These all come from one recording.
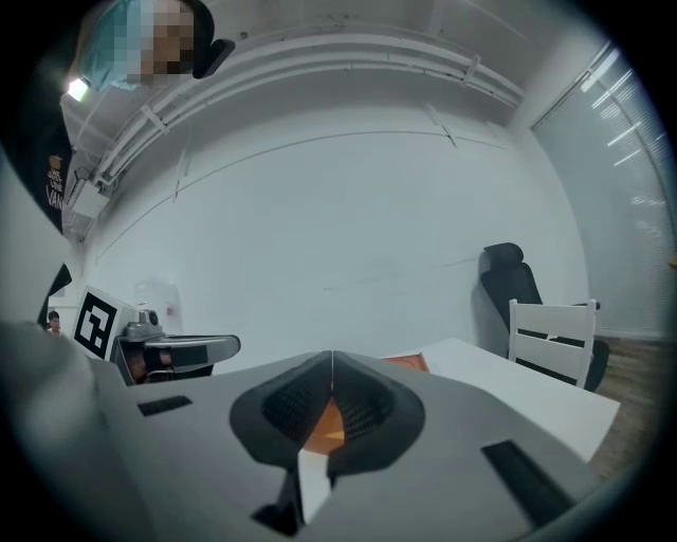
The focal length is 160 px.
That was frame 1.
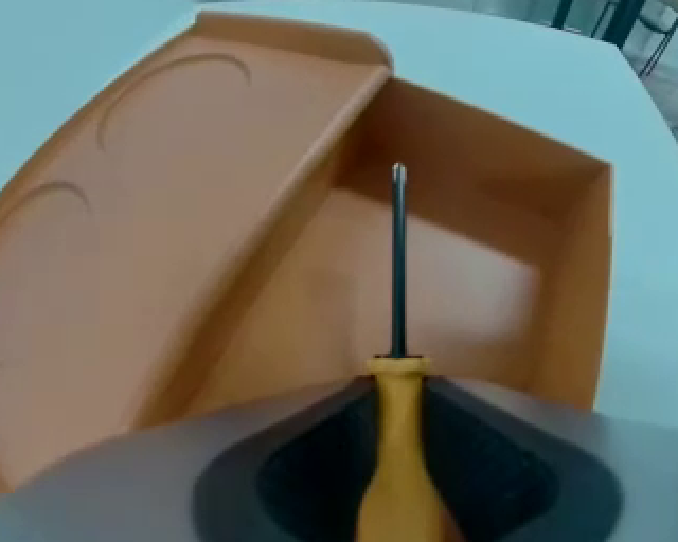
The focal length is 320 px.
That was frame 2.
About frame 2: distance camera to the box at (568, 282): 124 millimetres.
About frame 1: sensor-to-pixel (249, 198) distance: 956 millimetres.
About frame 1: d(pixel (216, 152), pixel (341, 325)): 1778 millimetres.
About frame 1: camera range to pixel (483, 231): 874 millimetres.
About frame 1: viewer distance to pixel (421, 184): 928 millimetres.
